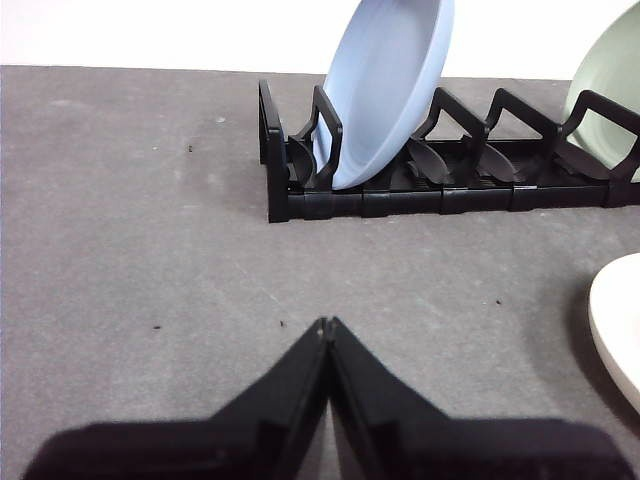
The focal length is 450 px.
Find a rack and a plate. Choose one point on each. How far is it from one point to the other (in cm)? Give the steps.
Rack: pixel (474, 172), depth ≈ 43.0 cm
Plate: pixel (385, 70), depth ≈ 39.8 cm
Gap across the image ≈ 12.2 cm
Depth gap = 43.0 - 39.8 = 3.2 cm
Total distance = √(gap across the image² + depth gap²) = √(12.2² + 3.2²) = 12.6 cm
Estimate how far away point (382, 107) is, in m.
0.382
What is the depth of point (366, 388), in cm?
8.8
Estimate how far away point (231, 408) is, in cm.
8.2
